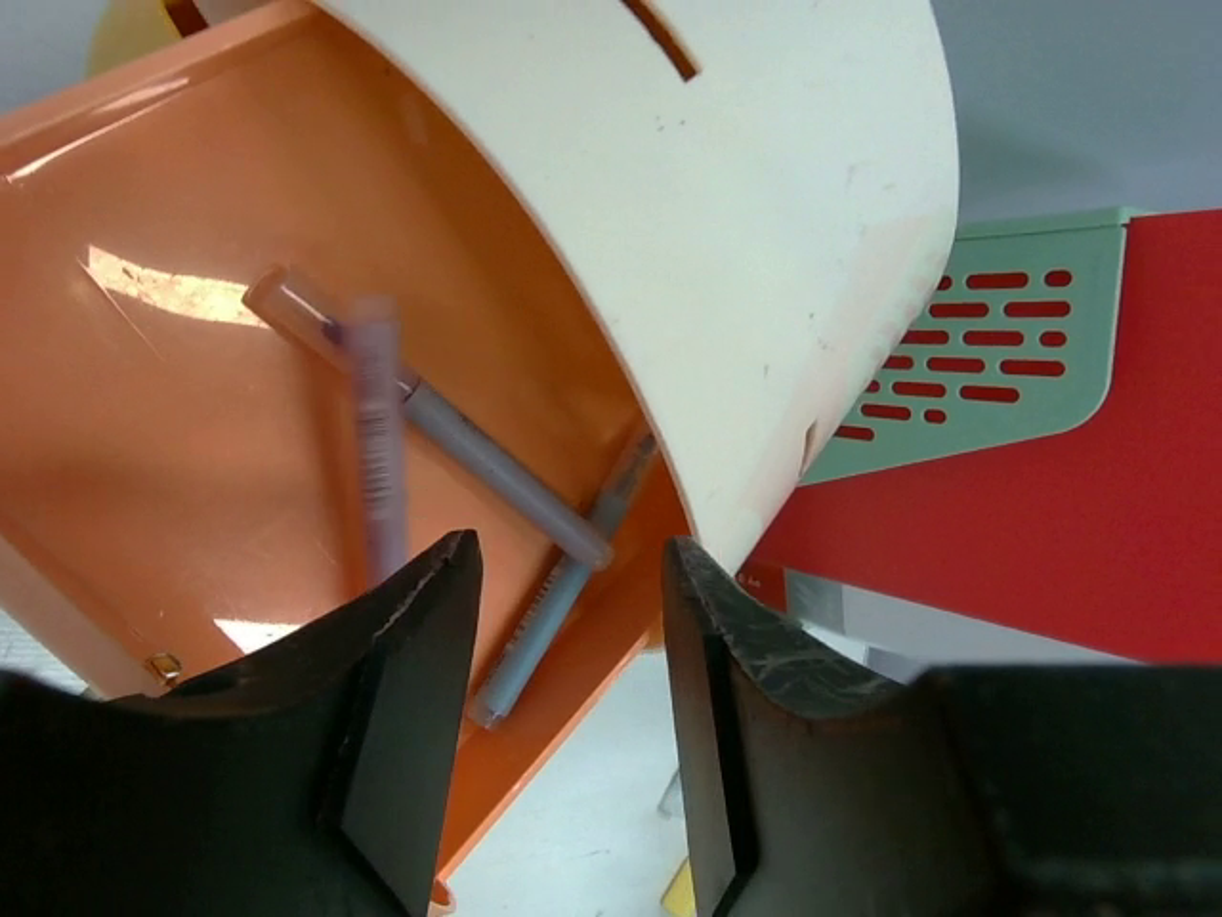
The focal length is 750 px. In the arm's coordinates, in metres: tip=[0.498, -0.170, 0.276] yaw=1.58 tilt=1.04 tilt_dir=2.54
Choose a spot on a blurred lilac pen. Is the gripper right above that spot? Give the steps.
Blurred lilac pen: at (377, 449)
Spot straight below the gripper: (411, 514)
Offset right in the picture ~ -0.013 m
Offset up in the picture ~ 0.018 m
Picture right, in the arm's axes = (cos(yaw), sin(yaw)) = (cos(1.58), sin(1.58)) = (-0.009, 1.000)
Picture up, in the arm's axes = (-sin(yaw), cos(yaw)) = (-1.000, -0.009)
Move = offset right * picture right + offset up * picture up = -0.013 * (-0.009, 1.000) + 0.018 * (-1.000, -0.009) = (-0.018, -0.013) m
Target = tip + move = (0.498, -0.170) + (-0.018, -0.013) = (0.480, -0.183) m
Distance to move = sqrt((-0.018)**2 + (-0.013)**2) = 0.022 m
Lined up (within 0.02 m)? 0.022 >= 0.02, so no
